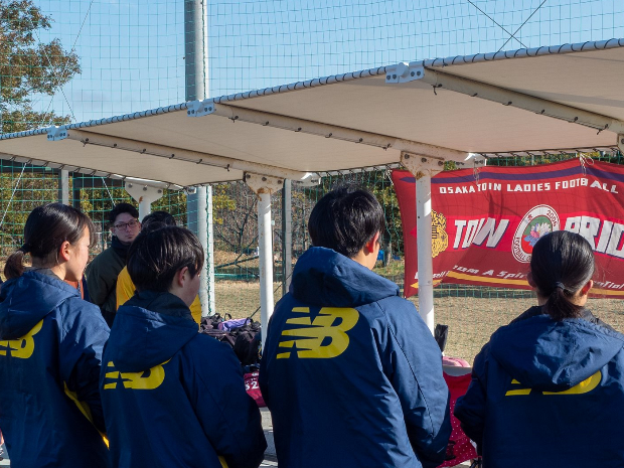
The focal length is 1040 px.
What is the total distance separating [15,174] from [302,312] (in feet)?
28.8

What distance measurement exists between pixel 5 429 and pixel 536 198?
6542mm

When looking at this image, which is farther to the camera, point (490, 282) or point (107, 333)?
point (490, 282)

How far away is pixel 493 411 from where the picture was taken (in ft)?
9.27

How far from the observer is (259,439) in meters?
2.87

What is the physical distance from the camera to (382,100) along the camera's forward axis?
542 centimetres

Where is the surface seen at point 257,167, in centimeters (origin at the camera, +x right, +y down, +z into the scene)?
(-42, -51, 797)

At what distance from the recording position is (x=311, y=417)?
2752 millimetres

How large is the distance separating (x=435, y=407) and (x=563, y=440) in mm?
341

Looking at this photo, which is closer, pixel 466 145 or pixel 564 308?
pixel 564 308

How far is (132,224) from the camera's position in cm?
632

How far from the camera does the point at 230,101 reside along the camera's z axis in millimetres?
5743

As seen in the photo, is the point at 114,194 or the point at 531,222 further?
the point at 114,194

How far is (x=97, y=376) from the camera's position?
3049 millimetres

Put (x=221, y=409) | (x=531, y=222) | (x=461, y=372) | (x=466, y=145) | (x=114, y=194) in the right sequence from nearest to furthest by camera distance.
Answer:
(x=221, y=409)
(x=461, y=372)
(x=466, y=145)
(x=531, y=222)
(x=114, y=194)

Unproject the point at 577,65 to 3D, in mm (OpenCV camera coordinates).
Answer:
(1101, -697, 4350)

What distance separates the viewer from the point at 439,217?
9333 millimetres

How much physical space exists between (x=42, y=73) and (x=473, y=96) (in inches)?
283

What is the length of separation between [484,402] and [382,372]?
13.9 inches

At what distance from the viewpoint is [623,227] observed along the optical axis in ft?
28.6

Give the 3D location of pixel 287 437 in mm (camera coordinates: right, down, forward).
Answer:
(-67, 552, 2825)

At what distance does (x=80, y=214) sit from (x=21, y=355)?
0.47 m

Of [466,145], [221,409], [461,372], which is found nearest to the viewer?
[221,409]
